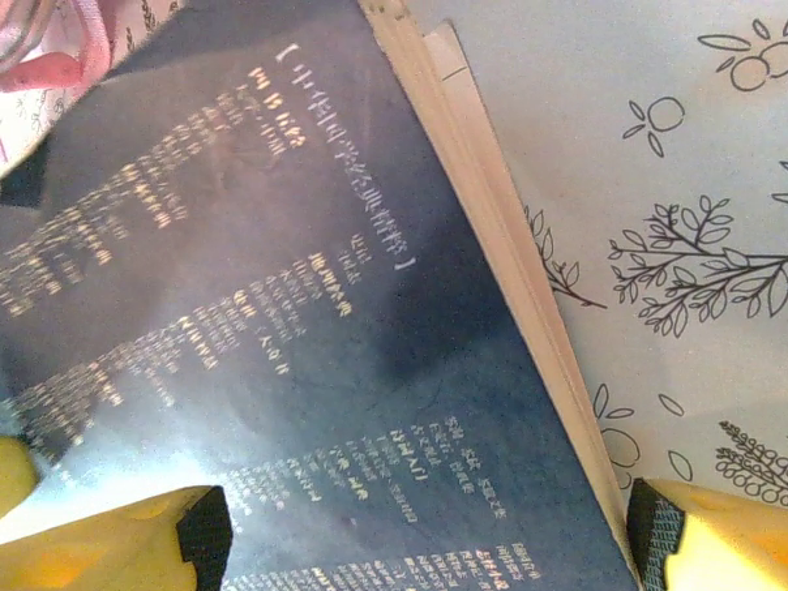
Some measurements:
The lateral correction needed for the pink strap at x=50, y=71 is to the left.
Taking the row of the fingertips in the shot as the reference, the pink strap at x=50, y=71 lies above it.
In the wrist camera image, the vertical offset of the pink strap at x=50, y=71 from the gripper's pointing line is 3 in up.
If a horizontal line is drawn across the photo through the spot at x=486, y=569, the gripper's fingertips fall above it.
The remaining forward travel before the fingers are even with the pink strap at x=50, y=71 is 7 in.
